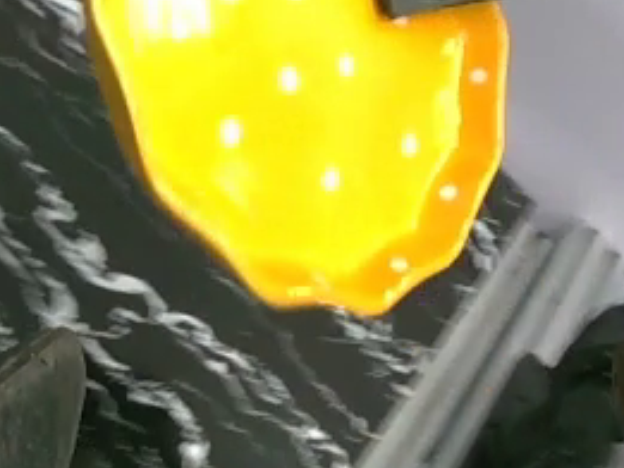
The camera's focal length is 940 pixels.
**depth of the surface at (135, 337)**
Roughly 52.1 cm from the viewpoint.

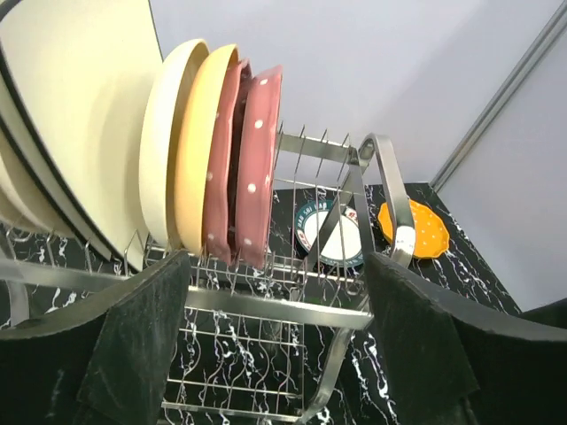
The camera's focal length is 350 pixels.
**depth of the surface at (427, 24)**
Roughly 66.1 cm from the viewpoint.

